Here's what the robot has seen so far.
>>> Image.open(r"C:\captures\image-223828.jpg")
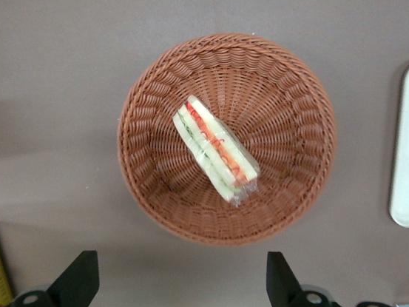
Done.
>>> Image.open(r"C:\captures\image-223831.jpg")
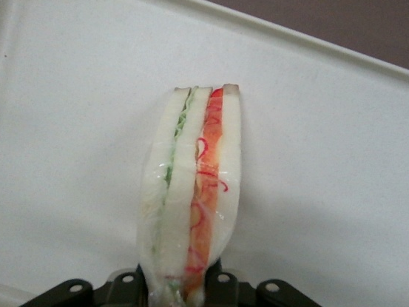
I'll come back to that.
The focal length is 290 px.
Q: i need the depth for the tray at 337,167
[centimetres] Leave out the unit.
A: 21.1
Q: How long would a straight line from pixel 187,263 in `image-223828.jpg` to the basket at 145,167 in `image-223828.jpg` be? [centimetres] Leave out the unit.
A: 19.6
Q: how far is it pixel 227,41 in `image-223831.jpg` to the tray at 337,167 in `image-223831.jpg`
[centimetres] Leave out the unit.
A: 12.3
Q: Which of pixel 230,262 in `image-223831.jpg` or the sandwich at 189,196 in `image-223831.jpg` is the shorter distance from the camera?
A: sandwich at 189,196 in `image-223831.jpg`
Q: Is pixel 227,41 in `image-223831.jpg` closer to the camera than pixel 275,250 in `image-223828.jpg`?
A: yep
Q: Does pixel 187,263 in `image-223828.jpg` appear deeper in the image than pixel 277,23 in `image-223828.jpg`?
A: yep
